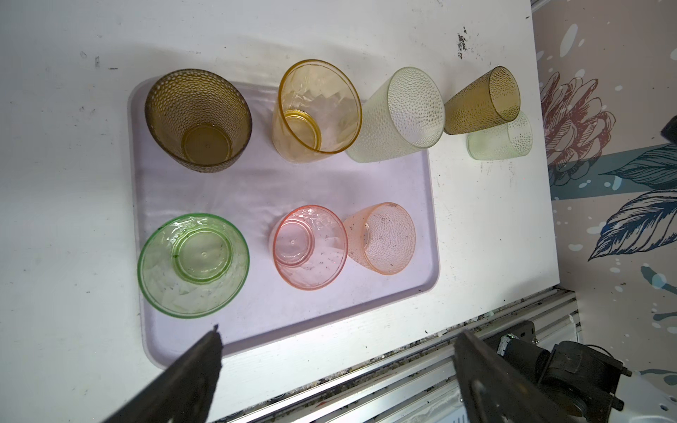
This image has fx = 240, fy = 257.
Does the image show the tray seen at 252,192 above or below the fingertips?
above
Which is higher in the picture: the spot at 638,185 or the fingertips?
the spot at 638,185
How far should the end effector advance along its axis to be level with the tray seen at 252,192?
~19.3 centimetres
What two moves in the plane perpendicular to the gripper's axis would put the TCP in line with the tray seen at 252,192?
left 9.5 centimetres, down 2.3 centimetres
